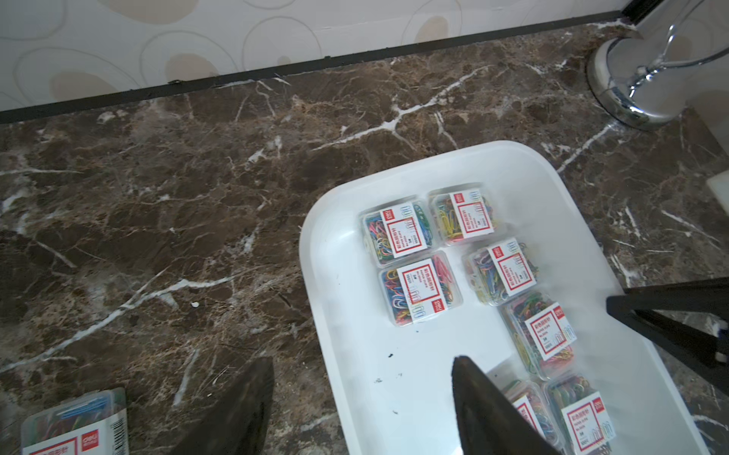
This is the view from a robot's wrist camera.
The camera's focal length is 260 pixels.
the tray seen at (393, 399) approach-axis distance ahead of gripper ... 8 centimeters
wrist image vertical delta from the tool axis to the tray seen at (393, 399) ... Down by 15 centimeters
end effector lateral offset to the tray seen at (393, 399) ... Right by 3 centimeters
